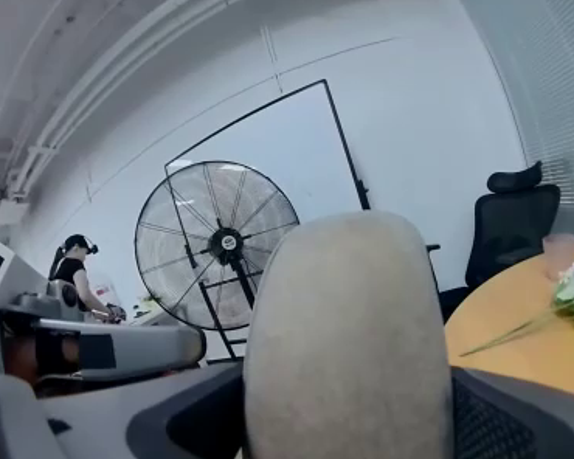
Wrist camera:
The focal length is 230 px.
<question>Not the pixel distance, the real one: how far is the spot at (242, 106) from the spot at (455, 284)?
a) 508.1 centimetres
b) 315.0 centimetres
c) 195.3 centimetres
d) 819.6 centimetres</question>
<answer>c)</answer>
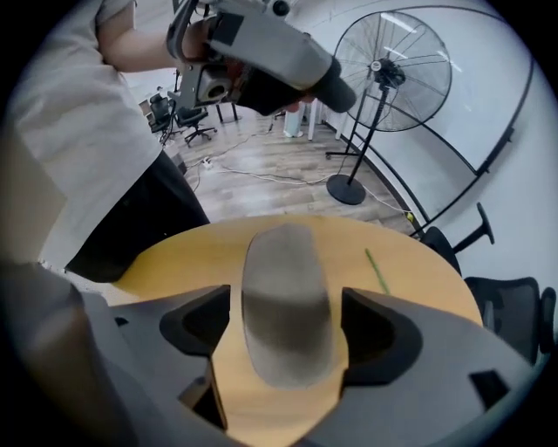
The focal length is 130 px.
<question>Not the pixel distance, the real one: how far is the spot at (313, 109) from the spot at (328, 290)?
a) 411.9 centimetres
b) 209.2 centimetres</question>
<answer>b)</answer>
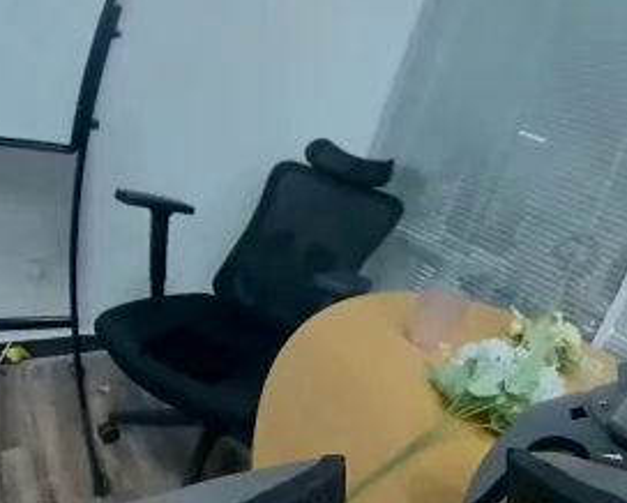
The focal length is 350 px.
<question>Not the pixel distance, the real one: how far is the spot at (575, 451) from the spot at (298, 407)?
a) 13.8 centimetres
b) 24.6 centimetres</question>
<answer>b)</answer>
